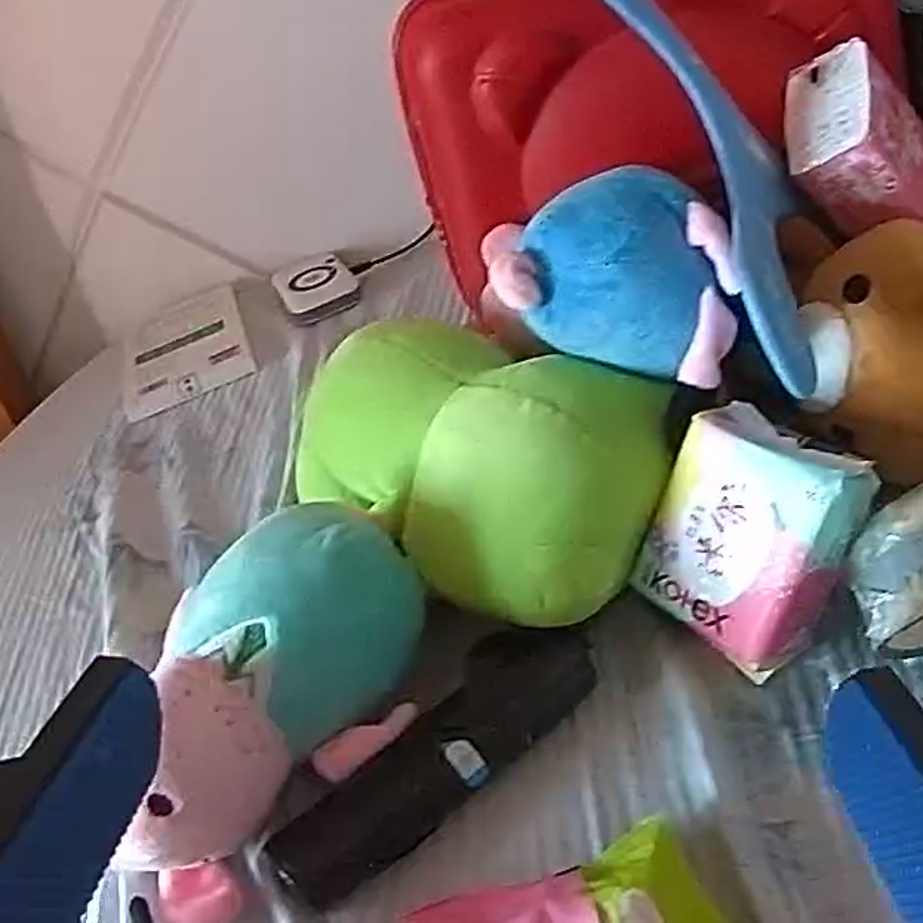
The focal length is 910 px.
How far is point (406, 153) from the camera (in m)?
0.714
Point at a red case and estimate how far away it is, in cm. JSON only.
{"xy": [526, 89], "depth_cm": 44.1}
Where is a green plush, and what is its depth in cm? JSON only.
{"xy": [517, 477], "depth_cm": 34.4}
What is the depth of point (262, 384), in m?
0.625
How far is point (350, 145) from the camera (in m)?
0.709
